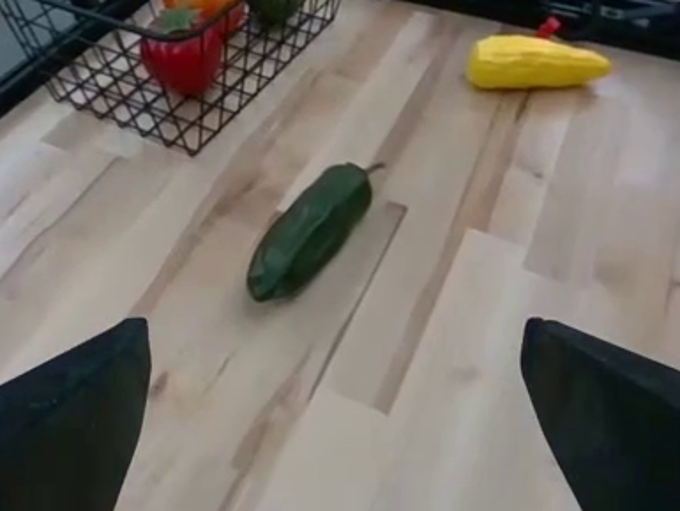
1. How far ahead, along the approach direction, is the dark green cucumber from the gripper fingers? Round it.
about 10 inches
